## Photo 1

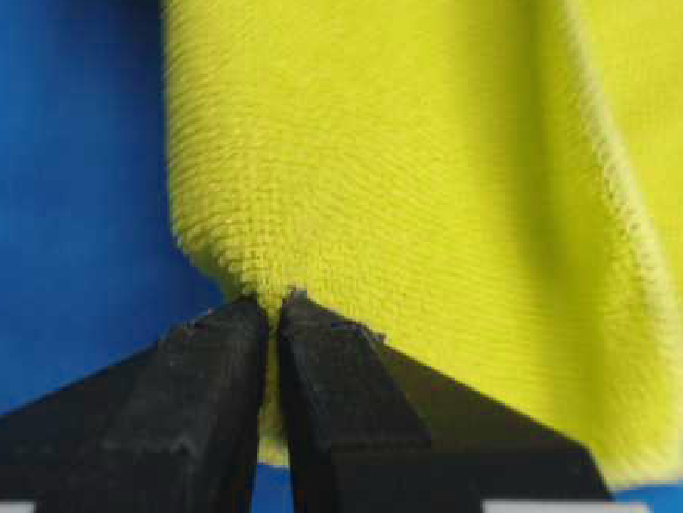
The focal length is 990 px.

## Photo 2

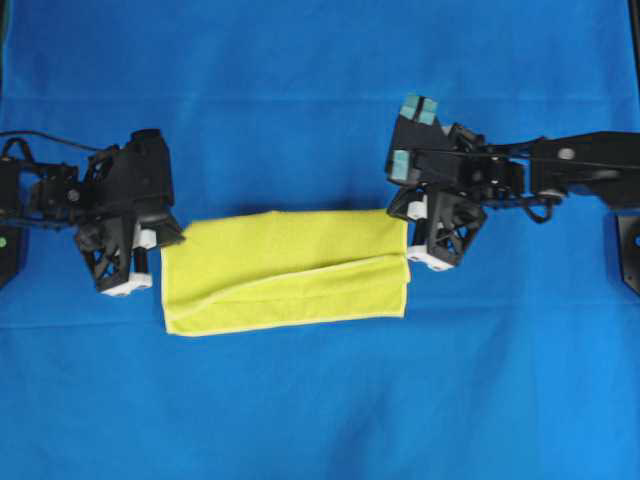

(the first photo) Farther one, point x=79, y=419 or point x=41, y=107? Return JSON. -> {"answer": "point x=41, y=107"}
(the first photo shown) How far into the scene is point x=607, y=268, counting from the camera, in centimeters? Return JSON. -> {"answer_cm": 21.4}
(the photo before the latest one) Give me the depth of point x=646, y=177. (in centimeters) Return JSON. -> {"answer_cm": 22.8}
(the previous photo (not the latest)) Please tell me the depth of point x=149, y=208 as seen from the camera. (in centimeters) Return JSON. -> {"answer_cm": 21.8}
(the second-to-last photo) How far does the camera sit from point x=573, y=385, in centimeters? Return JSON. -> {"answer_cm": 21.2}
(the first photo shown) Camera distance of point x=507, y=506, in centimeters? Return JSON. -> {"answer_cm": 8.3}
